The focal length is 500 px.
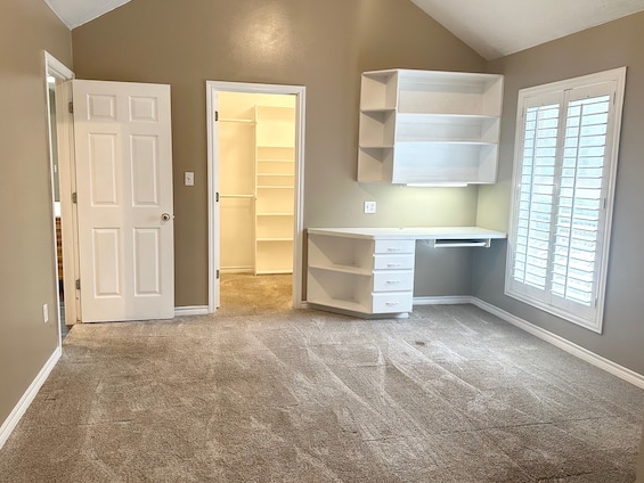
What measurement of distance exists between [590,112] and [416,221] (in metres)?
1.88

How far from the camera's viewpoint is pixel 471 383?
3.32 m

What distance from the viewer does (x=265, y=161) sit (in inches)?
247

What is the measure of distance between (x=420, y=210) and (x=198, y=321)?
2420 mm

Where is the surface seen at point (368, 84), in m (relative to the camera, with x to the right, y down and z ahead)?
(0.44, -1.48, 4.70)

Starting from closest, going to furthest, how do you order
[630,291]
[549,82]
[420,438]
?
[420,438] → [630,291] → [549,82]

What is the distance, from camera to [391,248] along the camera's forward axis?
14.8ft

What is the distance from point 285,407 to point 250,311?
1949 mm

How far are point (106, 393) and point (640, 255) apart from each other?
3.52 m

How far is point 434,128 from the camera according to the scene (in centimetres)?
486

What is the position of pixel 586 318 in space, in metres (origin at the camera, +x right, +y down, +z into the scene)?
(1.96, 0.57, 3.77)

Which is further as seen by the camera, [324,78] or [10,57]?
[324,78]

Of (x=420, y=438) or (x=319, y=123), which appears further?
(x=319, y=123)

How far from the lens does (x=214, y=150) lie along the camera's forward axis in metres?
4.47

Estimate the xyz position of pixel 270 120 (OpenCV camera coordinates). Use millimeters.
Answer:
(-653, -1540, 6288)

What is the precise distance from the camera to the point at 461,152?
4.96m

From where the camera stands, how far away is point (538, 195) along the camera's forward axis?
4.22 meters

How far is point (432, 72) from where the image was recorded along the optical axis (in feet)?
15.0

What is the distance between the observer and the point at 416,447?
100 inches

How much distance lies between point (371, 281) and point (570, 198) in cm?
176

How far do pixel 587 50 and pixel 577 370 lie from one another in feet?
7.65

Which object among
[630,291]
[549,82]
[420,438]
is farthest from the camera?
[549,82]

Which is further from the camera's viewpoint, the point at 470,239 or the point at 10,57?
the point at 470,239
